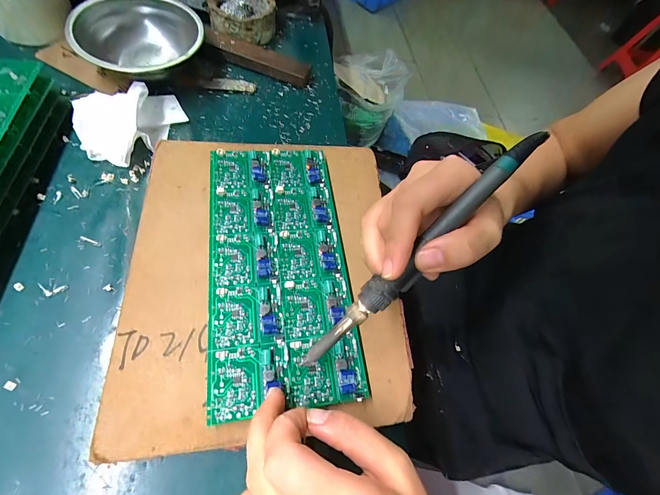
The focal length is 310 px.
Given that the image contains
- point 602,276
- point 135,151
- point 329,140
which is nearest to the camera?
point 602,276

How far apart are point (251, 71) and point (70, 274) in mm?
305

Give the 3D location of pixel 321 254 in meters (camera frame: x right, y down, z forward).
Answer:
(-0.007, 0.005, 0.250)

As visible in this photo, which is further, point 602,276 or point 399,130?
point 399,130

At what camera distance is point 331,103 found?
0.382 meters

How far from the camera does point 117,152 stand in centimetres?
29.0

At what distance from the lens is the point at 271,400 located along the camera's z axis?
0.597ft

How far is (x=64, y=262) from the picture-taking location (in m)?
0.246

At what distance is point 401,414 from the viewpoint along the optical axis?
0.220m

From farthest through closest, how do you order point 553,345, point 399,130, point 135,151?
point 399,130, point 135,151, point 553,345

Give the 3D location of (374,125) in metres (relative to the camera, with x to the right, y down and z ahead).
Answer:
(0.107, -0.293, 0.736)

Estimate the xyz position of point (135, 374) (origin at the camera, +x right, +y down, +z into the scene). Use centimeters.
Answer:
(-13.0, 8.5, 20.6)

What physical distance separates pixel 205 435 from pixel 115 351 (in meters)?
0.085

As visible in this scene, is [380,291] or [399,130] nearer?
[380,291]

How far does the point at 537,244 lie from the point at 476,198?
0.419ft

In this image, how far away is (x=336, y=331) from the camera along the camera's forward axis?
0.630 feet

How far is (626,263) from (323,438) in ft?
0.712

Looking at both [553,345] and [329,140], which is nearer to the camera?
[553,345]

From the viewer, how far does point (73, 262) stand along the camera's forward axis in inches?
9.73

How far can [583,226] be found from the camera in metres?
0.224

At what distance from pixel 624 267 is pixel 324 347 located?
200 mm

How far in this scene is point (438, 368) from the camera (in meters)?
0.422

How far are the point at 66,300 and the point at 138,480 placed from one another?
0.458 ft
